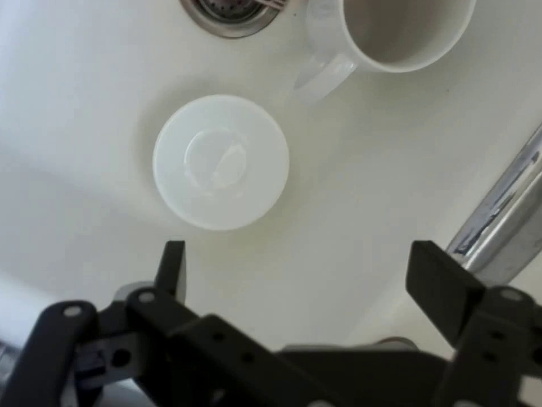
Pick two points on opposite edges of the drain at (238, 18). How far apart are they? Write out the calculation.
Physical span ≈ 8.0 cm
Edges: (192, 18), (273, 18)
Span in the image = 273 - 192 = 81 px
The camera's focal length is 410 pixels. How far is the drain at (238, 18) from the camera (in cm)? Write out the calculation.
Depth = focal length · physical span / span in the image = 410 · 8.0 / 81 = 40.5 cm
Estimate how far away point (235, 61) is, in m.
0.419
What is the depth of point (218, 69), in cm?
41.9
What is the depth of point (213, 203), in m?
0.450
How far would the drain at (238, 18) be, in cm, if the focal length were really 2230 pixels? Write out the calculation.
Depth = focal length · physical span / span in the image = 2230 · 8.0 / 81 = 220.2 cm
